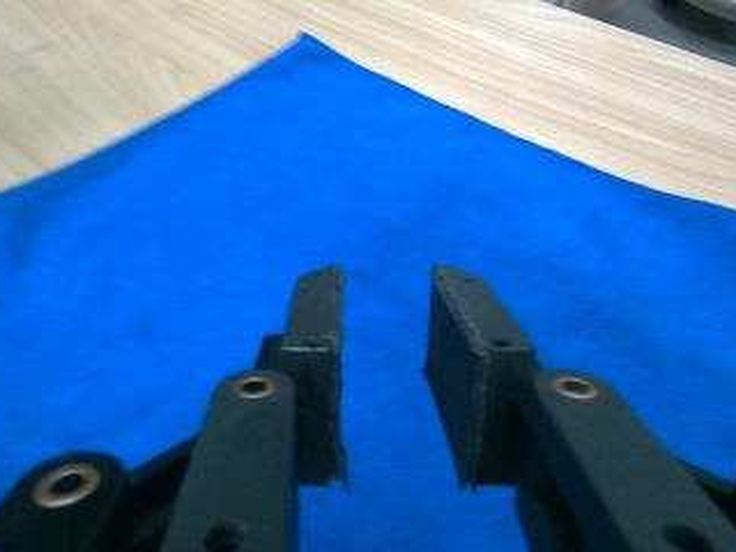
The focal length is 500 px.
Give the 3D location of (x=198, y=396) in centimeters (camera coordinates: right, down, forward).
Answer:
(-5.9, 4.2, 17.1)

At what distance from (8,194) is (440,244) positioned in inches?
8.08

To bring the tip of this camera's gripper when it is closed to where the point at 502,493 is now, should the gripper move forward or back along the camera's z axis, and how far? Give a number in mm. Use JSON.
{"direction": "forward", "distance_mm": 44}

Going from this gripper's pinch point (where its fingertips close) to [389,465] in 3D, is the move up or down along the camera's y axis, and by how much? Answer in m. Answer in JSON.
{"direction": "down", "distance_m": 0.054}

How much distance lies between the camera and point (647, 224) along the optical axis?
23.1cm

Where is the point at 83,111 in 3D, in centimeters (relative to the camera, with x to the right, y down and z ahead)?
(-16.0, -9.3, 27.3)

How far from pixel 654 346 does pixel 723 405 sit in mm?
28

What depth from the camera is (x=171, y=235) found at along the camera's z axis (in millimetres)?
216

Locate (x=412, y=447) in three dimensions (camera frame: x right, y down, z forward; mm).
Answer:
(15, 56, 165)

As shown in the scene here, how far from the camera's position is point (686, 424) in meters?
0.174

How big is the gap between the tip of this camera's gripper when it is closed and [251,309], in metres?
0.095

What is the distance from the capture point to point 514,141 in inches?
10.48

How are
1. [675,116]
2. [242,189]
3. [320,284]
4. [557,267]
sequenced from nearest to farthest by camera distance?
1. [320,284]
2. [557,267]
3. [242,189]
4. [675,116]

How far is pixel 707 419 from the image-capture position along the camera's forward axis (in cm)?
17.5

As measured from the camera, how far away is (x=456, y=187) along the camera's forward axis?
0.243 meters

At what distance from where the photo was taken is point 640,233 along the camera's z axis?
0.227 m

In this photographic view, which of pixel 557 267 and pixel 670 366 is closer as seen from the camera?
pixel 670 366

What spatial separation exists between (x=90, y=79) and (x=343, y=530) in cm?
29.0

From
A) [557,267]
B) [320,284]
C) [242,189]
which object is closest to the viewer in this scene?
[320,284]

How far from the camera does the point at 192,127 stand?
26.4 centimetres

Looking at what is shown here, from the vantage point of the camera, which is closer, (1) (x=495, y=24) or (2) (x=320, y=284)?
(2) (x=320, y=284)

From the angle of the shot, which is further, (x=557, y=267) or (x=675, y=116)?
(x=675, y=116)

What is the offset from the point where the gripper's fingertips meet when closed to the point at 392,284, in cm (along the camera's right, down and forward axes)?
(0.6, -0.3, 9.3)

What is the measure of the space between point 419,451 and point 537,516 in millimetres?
101

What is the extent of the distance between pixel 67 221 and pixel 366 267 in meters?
0.137

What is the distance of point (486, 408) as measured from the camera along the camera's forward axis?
7.6cm

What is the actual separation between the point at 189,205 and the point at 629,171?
0.217m
